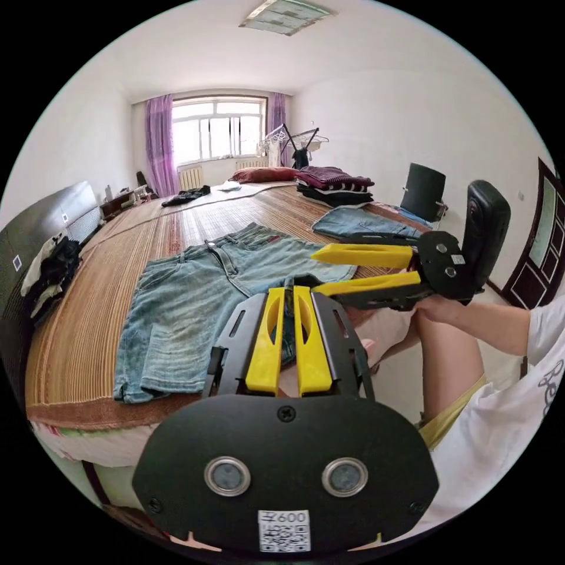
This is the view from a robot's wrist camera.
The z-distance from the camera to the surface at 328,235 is 0.893m.
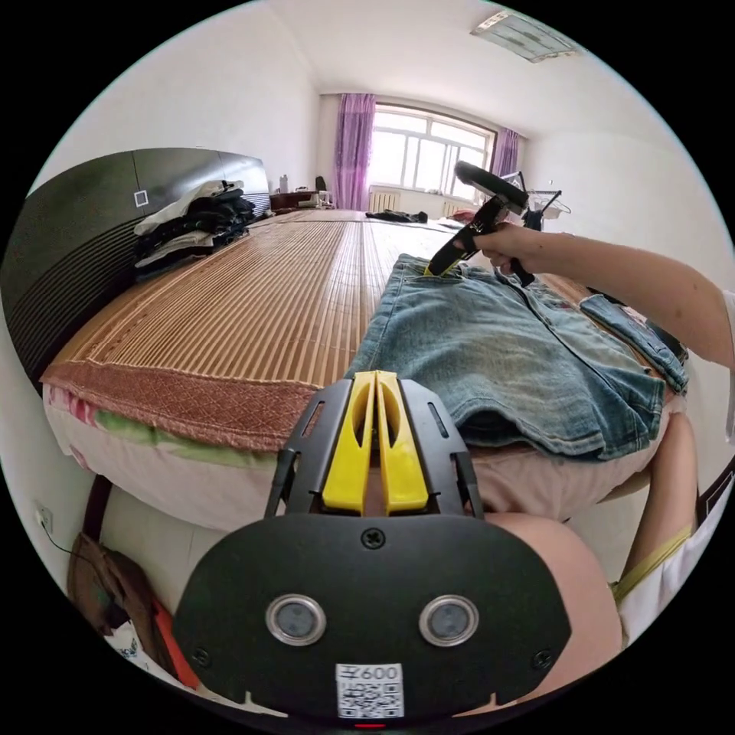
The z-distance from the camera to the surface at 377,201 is 5.252m.
